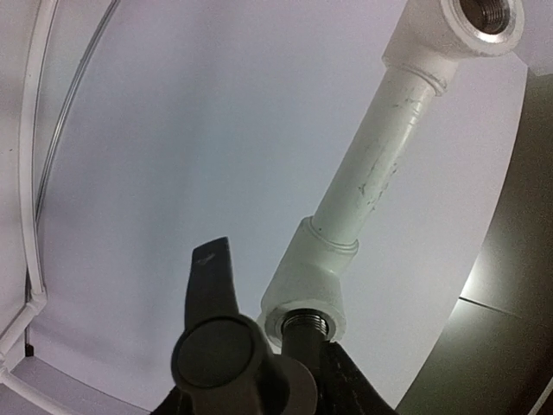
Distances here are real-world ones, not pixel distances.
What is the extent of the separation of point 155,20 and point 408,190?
0.579 metres

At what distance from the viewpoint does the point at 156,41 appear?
452 millimetres

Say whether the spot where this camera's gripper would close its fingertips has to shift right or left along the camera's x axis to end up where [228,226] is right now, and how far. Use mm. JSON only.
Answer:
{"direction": "left", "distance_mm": 74}

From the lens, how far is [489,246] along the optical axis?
616 millimetres

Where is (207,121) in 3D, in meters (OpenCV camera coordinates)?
(-0.106, -0.147, 0.484)

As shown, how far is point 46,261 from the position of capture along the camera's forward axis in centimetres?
48.5

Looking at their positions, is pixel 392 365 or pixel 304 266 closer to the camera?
pixel 304 266

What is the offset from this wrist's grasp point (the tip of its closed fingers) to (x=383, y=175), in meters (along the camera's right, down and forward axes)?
(0.048, -0.066, 0.032)

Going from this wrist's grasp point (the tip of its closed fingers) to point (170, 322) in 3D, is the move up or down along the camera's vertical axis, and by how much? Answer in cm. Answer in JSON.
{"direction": "down", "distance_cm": 17.0}

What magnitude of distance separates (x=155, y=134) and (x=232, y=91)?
0.493 feet

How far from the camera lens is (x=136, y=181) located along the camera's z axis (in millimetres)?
486

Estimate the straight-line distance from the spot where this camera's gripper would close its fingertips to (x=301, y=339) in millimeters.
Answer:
24

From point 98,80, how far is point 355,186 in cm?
52.5

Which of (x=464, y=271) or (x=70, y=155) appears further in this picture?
(x=464, y=271)

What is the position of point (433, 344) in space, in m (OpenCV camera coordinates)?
(0.401, 0.335, 0.606)

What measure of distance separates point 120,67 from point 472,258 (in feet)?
2.759

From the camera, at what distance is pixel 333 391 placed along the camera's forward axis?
0.075 metres

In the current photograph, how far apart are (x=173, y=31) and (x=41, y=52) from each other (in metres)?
0.239

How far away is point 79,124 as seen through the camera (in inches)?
18.02

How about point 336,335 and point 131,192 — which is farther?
point 131,192

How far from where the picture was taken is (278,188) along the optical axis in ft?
1.681

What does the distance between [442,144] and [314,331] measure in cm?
56.2

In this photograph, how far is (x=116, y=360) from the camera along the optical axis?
53.0 centimetres

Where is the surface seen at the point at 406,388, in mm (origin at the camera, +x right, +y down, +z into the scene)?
(353, 467, 620)

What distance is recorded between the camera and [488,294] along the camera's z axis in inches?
25.22

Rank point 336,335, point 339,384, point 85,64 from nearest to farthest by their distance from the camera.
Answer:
point 339,384 → point 336,335 → point 85,64

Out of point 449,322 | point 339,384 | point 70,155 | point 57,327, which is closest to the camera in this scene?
point 339,384
